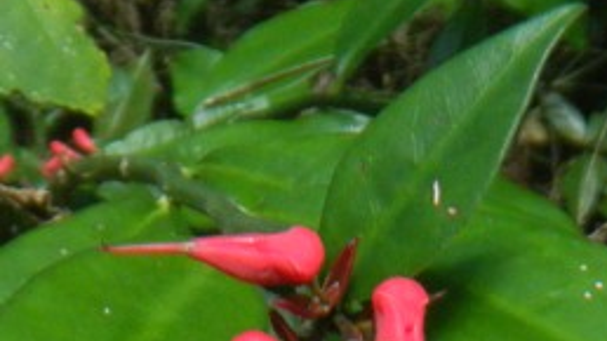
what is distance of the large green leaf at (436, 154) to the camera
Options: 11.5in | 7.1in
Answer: 11.5in
